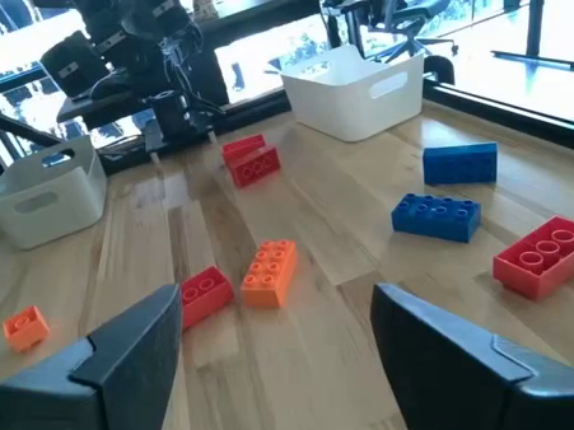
Input: To drag a cursor across this photo from the blue block at (433, 216) to the orange block at (266, 280), which way would you move the mouse, left or right?
Output: left
Input: Which direction, left or right in the image, do you nudge the orange block at (266, 280) to move it nearer the blue block at (433, 216)?
Output: right
